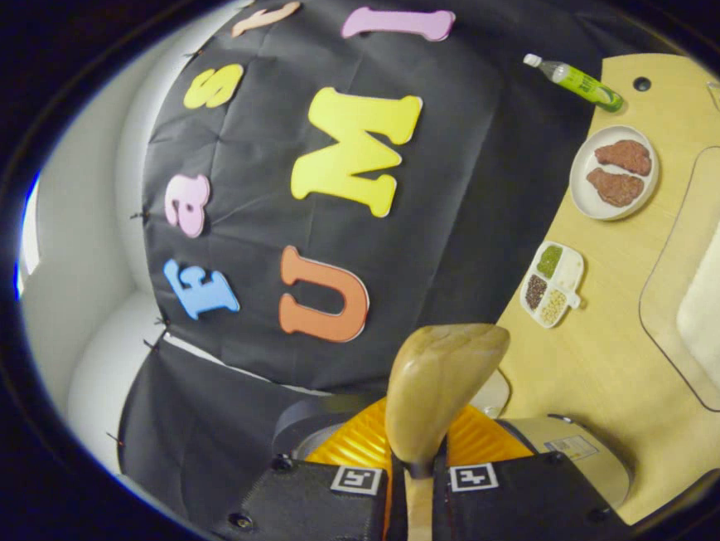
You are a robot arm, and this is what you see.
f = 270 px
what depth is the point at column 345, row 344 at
It's roughly 77.7 cm from the lens.

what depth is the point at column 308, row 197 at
It's roughly 65.9 cm from the lens.

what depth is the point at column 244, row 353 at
It's roughly 88.3 cm from the lens.

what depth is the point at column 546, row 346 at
It's roughly 40.3 cm from the lens.

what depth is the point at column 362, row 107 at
It's roughly 53.1 cm from the lens.

